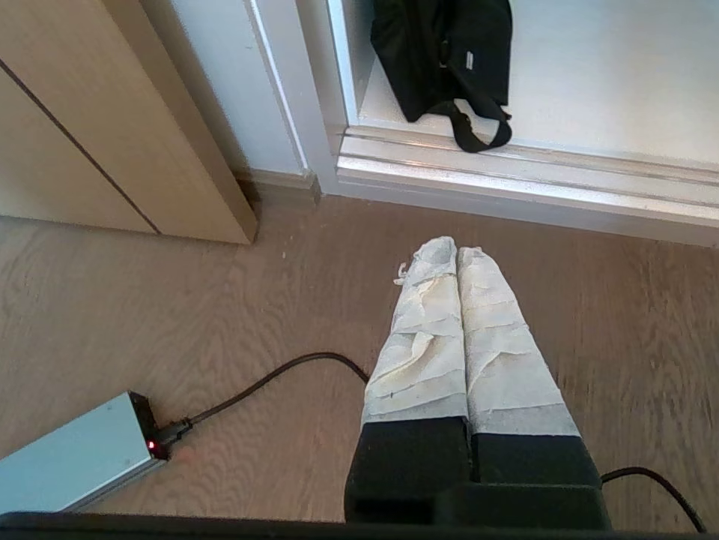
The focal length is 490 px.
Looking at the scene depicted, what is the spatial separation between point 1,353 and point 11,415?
4.12 inches

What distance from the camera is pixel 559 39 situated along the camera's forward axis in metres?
0.892

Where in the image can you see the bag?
[445, 55]

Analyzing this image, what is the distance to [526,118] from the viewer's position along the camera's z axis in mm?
822

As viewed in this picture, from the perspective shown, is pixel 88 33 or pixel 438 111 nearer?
pixel 88 33

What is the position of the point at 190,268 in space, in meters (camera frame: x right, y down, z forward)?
(-0.279, -0.002, 0.839)

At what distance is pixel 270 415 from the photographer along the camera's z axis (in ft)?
2.363

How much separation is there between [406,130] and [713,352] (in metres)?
0.611

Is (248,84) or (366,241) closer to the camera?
(248,84)

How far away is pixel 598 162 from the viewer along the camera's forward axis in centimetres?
77.3

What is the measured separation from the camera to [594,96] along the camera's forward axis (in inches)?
32.59

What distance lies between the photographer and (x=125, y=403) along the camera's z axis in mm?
700

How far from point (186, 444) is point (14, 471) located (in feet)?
0.687

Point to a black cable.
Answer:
(272, 375)

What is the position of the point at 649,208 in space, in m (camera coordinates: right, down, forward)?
(0.464, -0.099, 0.731)

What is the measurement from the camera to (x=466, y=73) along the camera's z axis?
79.6 centimetres

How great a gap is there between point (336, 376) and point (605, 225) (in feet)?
1.673

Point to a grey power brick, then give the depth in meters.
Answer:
[60, 457], 0.676 meters

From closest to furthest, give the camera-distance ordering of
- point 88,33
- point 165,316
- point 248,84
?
1. point 88,33
2. point 248,84
3. point 165,316

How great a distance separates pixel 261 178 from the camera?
828mm
